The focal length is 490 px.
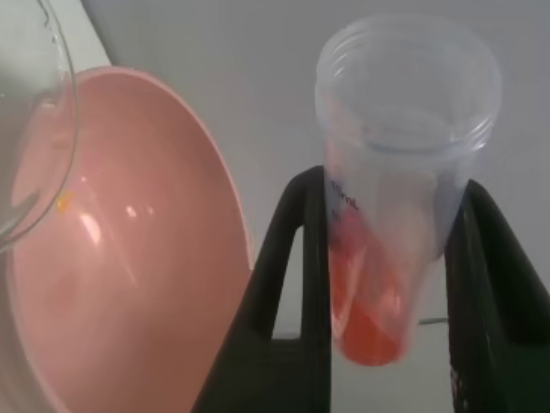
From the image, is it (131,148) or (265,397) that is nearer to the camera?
(265,397)

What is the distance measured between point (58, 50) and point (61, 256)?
11.2 cm

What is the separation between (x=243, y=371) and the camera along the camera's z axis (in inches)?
3.01

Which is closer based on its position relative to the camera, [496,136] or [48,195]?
[48,195]

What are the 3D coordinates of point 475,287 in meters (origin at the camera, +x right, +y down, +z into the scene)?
(0.036, 0.015, 0.084)

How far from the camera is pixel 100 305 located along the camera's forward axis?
0.247 m

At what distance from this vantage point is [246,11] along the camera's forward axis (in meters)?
0.278

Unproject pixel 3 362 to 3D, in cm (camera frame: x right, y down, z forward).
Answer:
(-7.3, 4.3, 14.4)

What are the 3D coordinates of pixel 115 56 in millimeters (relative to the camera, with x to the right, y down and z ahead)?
(-94, -90, 309)

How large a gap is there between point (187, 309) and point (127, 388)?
46 millimetres

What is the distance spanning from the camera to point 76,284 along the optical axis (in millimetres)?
238

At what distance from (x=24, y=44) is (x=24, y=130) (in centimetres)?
12.4

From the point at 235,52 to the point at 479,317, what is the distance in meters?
0.246

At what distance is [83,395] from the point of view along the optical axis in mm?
219

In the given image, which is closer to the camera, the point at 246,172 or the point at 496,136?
the point at 496,136

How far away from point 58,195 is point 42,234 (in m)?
0.018

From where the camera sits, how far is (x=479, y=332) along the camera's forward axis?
0.078 m

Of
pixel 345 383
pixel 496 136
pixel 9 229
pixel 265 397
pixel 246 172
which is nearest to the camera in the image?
pixel 265 397

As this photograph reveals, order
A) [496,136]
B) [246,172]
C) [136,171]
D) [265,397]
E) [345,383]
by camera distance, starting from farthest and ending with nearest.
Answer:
[345,383] > [246,172] > [496,136] > [136,171] > [265,397]

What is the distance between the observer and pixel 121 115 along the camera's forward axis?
0.734ft

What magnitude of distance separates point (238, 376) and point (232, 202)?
0.620ft

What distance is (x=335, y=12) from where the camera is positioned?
26.8 cm

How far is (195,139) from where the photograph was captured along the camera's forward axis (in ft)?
0.811
